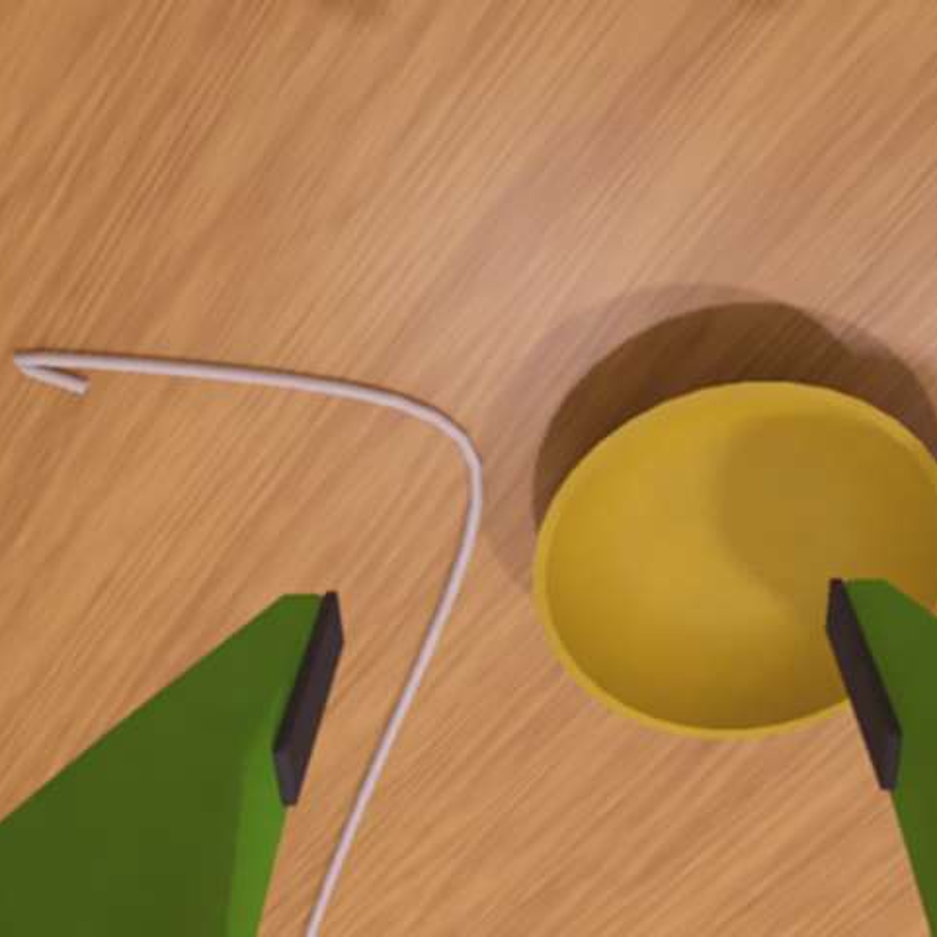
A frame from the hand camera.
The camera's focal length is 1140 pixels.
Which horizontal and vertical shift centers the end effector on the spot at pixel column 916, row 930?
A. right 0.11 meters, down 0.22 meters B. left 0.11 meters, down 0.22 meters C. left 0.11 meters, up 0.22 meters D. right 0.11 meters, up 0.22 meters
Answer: A
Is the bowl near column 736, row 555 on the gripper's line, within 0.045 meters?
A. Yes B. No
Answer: B
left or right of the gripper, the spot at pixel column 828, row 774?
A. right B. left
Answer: A
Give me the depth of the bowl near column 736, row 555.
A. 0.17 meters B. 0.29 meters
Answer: B
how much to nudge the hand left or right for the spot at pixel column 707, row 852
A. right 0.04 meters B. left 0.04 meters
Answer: A
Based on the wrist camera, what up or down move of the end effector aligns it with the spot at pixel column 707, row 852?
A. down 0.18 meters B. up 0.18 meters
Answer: A
